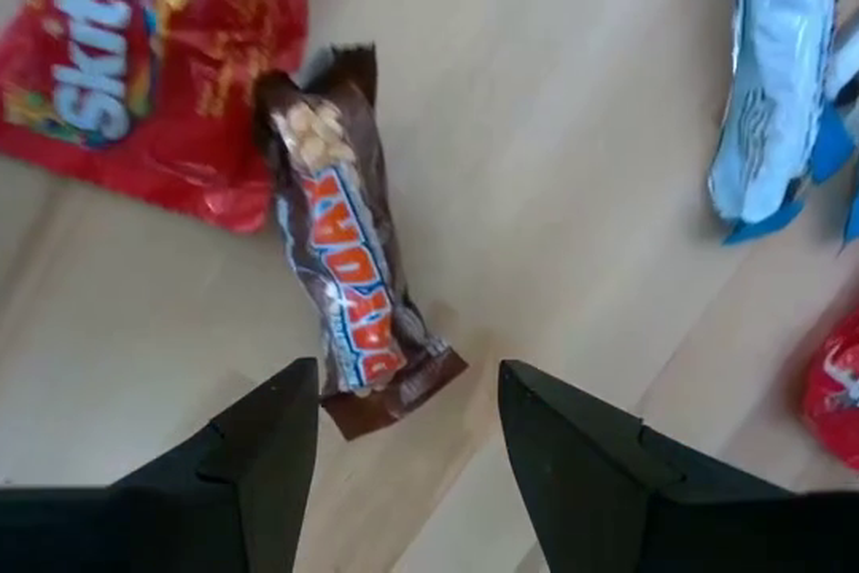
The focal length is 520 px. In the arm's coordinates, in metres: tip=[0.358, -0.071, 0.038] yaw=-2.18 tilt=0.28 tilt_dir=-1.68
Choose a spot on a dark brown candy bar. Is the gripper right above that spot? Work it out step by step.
Dark brown candy bar: at (345, 272)
Spot straight below the gripper: (386, 352)
Offset right in the image ≈ -0.010 m
Offset up in the image ≈ 0.021 m
Image right, in the arm's axes = (cos(yaw), sin(yaw)) = (cos(-2.18), sin(-2.18)) = (-0.572, -0.820)
Image up, in the arm's axes = (-sin(yaw), cos(yaw)) = (0.820, -0.572)
Move = offset right · image right + offset up · image up = -0.010 · (-0.572, -0.820) + 0.021 · (0.820, -0.572) = (0.023, -0.004) m
Goal = tip + move = (0.358, -0.071) + (0.023, -0.004) = (0.381, -0.075) m
Distance to move = √(0.023² + (-0.004)²) = 0.023 m
Lined up (within 0.02 m)? 0.023 ≥ 0.02, so no
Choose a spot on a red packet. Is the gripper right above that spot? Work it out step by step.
Red packet: at (123, 80)
Spot straight below the gripper: (386, 352)
Offset right in the image ≈ -0.056 m
Offset up in the image ≈ 0.063 m
Image right, in the arm's axes = (cos(yaw), sin(yaw)) = (cos(-2.18), sin(-2.18)) = (-0.572, -0.820)
Image up, in the arm's axes = (-sin(yaw), cos(yaw)) = (0.820, -0.572)
Move = offset right · image right + offset up · image up = -0.056 · (-0.572, -0.820) + 0.063 · (0.820, -0.572) = (0.084, 0.010) m
Goal = tip + move = (0.358, -0.071) + (0.084, 0.010) = (0.442, -0.061) m
Distance to move = √(0.084² + 0.010²) = 0.085 m
Lined up (within 0.02 m)? 0.085 ≥ 0.02, so no
